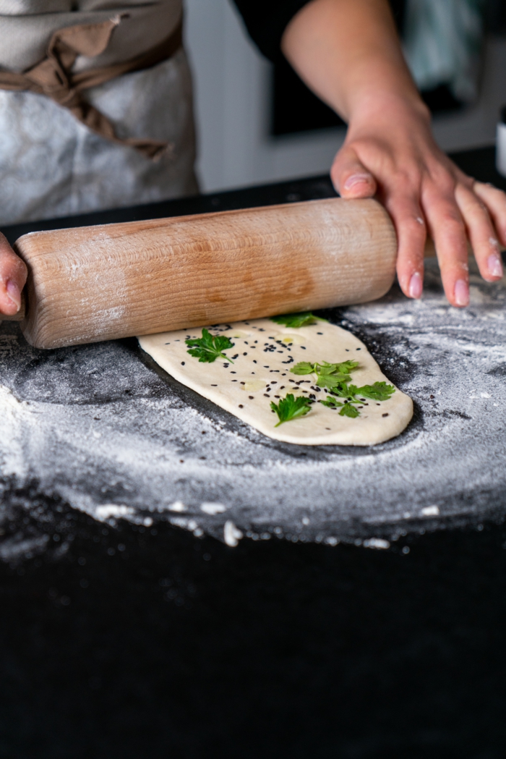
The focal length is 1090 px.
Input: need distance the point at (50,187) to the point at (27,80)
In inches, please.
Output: 3.7 inches
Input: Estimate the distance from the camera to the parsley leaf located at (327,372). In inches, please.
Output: 25.6 inches
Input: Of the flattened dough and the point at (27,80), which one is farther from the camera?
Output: the point at (27,80)
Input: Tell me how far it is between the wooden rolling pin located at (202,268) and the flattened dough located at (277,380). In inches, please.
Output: 3.4 inches
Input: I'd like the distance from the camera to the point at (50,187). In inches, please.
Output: 33.6 inches
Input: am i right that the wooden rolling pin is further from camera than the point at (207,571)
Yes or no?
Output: yes
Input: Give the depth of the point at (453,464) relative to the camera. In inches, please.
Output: 23.0 inches
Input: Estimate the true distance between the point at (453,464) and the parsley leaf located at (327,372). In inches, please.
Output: 4.1 inches
